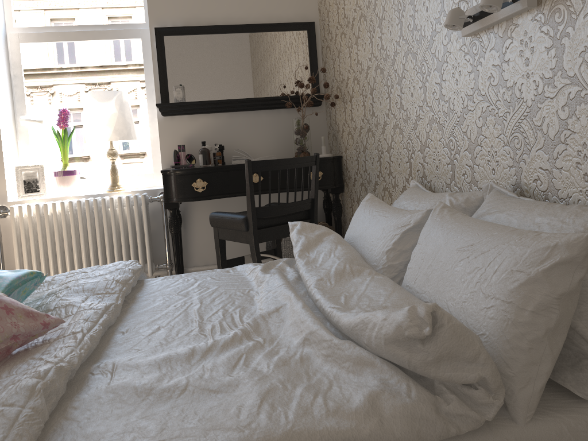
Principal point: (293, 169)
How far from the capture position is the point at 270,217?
8.24 ft

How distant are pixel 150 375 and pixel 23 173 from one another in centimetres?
272

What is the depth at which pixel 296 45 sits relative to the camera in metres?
3.43

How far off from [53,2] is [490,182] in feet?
10.5

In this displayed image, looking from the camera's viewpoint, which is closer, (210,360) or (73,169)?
(210,360)

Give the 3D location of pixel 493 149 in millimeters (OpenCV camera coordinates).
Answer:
(583, -60, 1480)

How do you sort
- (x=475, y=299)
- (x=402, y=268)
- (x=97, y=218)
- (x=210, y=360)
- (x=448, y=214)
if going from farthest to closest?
1. (x=97, y=218)
2. (x=402, y=268)
3. (x=448, y=214)
4. (x=210, y=360)
5. (x=475, y=299)

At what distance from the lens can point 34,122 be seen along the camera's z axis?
132 inches

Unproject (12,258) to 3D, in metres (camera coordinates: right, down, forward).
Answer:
(-1.77, 0.56, 3.18)

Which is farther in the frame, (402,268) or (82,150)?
(82,150)

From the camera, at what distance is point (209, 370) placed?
97 cm

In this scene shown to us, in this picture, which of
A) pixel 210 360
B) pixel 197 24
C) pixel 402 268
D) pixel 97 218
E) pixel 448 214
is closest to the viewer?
pixel 210 360

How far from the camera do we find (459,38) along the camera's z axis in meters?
1.62

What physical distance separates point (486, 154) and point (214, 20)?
7.63 feet

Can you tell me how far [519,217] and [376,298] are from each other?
363mm

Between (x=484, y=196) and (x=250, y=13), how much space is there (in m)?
2.38

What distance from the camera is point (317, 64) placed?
344 centimetres

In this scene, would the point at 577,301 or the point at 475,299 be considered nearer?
the point at 577,301

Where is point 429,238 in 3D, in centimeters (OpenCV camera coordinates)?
(32, 16, 121)

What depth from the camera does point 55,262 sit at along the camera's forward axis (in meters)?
3.11

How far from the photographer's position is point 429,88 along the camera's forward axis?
6.12 feet

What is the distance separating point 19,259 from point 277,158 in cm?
170

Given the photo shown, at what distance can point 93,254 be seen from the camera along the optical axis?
10.2ft
